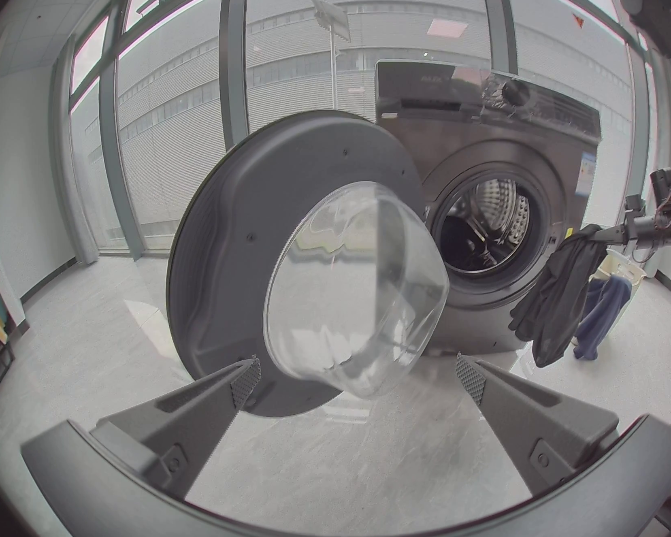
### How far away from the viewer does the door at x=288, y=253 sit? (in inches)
About 7.6 inches from the camera.

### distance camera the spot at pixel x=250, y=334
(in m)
I'd say 0.192 meters.

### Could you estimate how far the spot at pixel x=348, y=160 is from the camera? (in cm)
Depth: 20.5 centimeters.

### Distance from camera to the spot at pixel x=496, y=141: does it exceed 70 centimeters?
no

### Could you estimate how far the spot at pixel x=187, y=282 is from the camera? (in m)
0.150 meters, roughly.

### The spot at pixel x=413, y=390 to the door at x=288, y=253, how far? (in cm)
About 62.3 centimeters apart.

